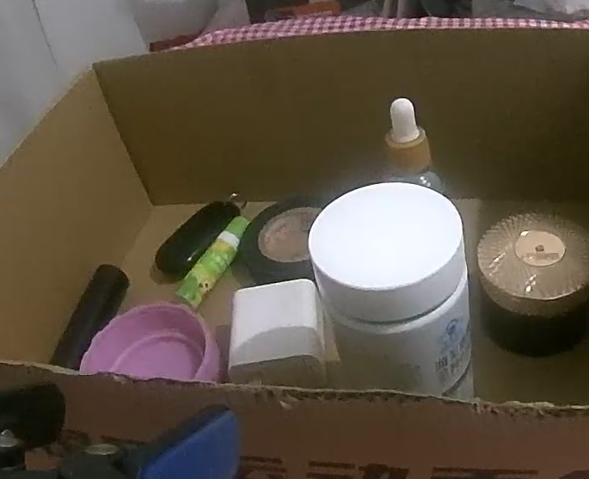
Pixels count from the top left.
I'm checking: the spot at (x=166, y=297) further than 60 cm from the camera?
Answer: nope
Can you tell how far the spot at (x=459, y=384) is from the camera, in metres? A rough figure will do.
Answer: Its depth is about 0.23 m.
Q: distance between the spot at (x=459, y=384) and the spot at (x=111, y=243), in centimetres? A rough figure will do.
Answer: ~24 cm
